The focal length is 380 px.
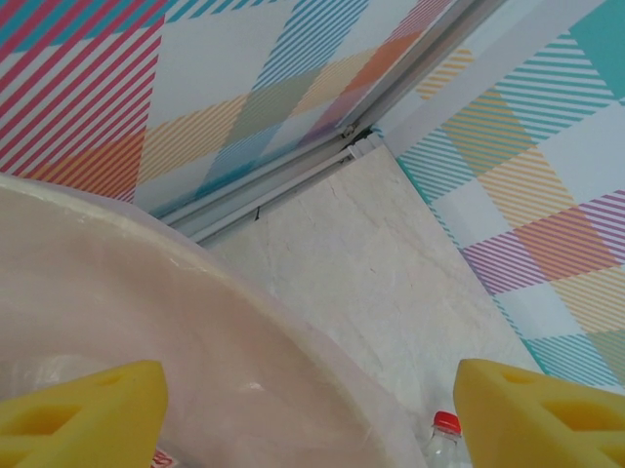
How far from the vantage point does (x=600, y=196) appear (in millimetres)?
430

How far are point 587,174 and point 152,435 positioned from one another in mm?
504

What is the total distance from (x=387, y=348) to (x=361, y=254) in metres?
0.12

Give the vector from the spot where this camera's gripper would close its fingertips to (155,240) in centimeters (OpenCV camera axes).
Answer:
(-3.8, -3.4, 0.1)

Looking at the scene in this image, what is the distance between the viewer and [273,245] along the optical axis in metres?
0.44

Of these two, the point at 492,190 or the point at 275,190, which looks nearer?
the point at 275,190

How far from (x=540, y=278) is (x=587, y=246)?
8.1 centimetres

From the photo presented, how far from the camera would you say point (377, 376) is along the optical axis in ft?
1.46

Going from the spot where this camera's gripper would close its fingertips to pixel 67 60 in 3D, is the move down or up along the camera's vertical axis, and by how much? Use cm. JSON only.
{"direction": "up", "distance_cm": 10.6}

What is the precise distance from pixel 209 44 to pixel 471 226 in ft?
1.56

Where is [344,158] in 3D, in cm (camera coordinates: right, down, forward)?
(5.3, -10.9, 54.4)

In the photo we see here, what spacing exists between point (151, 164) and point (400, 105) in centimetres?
38.4

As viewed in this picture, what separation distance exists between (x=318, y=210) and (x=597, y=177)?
1.040ft

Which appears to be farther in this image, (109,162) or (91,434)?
(109,162)

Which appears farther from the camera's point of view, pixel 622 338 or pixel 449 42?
pixel 622 338

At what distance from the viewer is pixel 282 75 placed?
301mm

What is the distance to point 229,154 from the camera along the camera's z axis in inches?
15.49

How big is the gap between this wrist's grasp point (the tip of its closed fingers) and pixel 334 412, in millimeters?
16

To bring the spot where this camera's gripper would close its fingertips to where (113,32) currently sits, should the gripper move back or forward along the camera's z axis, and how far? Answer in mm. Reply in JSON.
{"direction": "forward", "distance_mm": 64}

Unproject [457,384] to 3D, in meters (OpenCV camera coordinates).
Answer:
(0.036, 0.036, 0.092)

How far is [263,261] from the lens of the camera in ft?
1.41

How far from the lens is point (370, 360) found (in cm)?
44.9

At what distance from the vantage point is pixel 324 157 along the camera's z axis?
0.54m

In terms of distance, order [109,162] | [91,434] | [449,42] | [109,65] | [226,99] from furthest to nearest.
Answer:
[449,42] → [226,99] → [109,162] → [109,65] → [91,434]

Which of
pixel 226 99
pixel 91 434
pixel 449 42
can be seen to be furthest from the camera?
pixel 449 42

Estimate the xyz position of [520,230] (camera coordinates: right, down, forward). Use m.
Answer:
(0.289, -0.006, 0.516)

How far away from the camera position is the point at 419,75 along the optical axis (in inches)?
19.41
